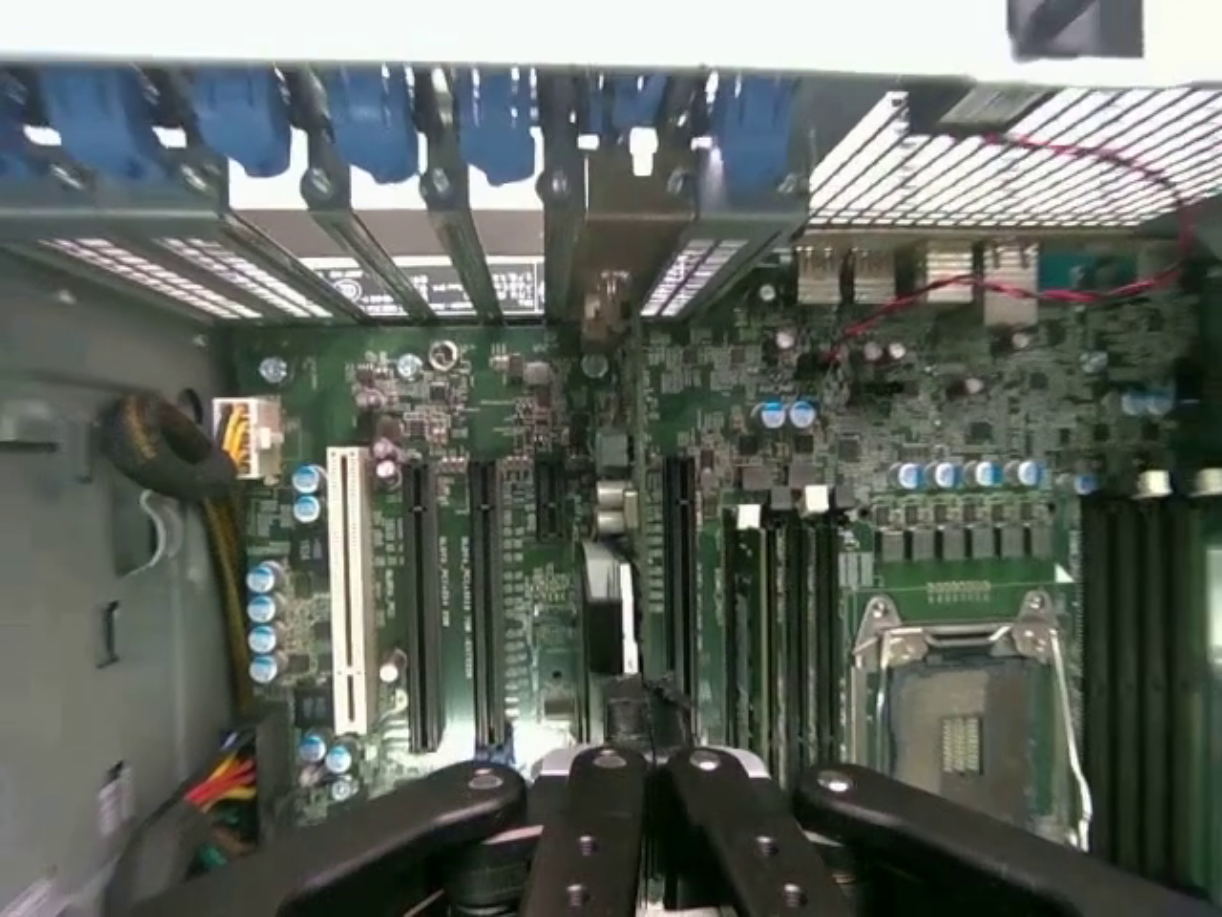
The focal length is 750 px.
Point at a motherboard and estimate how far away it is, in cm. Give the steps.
Pixel: (791, 516)
Endpoints: (248, 528), (1082, 551)
Size in pixels = sqrt((1082 - 248)^2 + (551 - 528)^2) = 834 px
True size ≈ 27.5 cm
Distance from the camera = focal length * true size / size in pixels = 750 * 27.5 / 834 = 24.7 cm
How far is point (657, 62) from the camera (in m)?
0.09
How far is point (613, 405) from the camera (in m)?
0.24
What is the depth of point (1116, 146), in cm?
14.4
